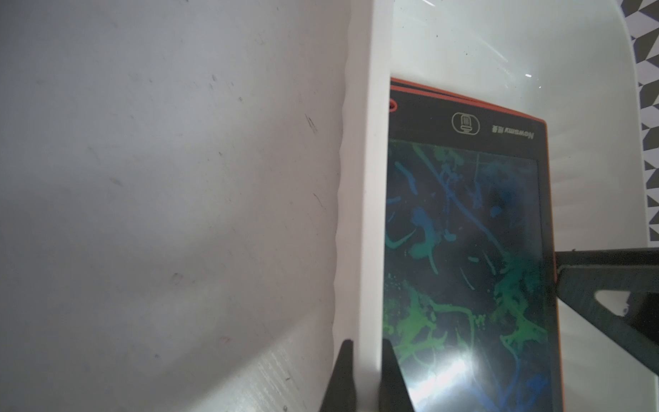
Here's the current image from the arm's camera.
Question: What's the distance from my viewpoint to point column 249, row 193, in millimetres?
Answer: 111 millimetres from the camera.

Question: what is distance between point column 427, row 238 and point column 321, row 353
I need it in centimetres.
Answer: I'd say 7.9 centimetres.

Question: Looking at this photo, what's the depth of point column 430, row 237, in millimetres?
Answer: I'd estimate 128 millimetres.

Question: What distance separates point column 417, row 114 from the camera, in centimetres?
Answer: About 13.5 centimetres.

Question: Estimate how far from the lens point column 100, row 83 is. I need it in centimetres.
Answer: 9.4 centimetres from the camera.

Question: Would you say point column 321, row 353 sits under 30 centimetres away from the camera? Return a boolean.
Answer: True

